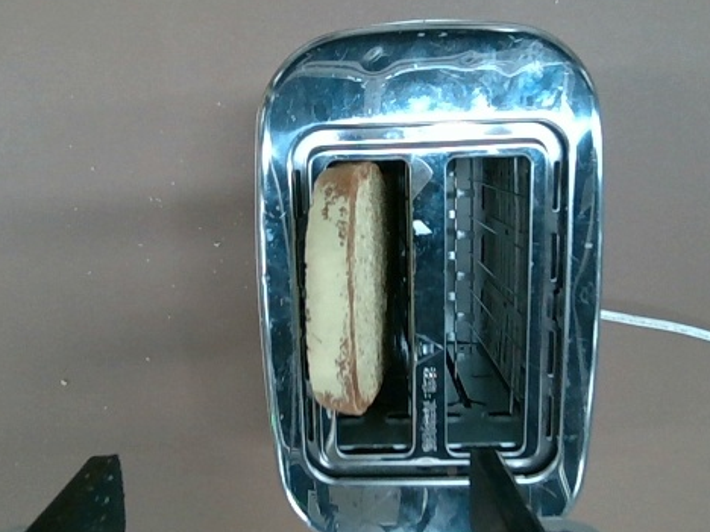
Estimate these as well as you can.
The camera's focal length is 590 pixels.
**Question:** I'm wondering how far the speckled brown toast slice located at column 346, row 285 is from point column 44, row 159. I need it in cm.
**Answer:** The distance from point column 44, row 159 to the speckled brown toast slice located at column 346, row 285 is 32.5 cm.

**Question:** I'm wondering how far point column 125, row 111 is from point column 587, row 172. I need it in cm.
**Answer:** The distance from point column 587, row 172 to point column 125, row 111 is 32.7 cm.

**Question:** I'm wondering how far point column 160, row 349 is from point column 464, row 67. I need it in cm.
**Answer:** The distance from point column 464, row 67 to point column 160, row 349 is 33.1 cm.

